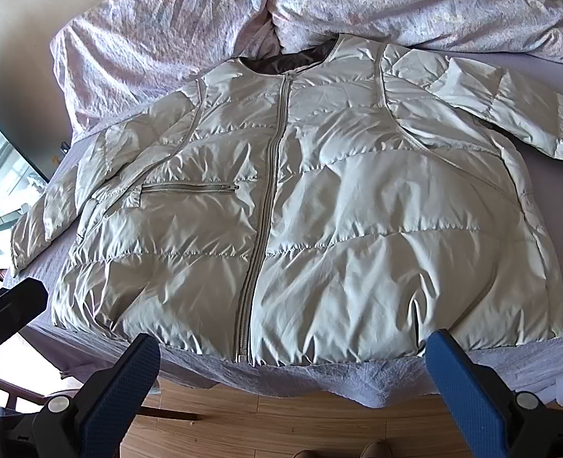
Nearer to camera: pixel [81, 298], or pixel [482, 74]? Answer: pixel [81, 298]
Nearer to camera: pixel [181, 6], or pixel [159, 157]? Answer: pixel [159, 157]
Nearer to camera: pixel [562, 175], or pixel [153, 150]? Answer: pixel [562, 175]
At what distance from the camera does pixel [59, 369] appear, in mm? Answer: approximately 595 millimeters
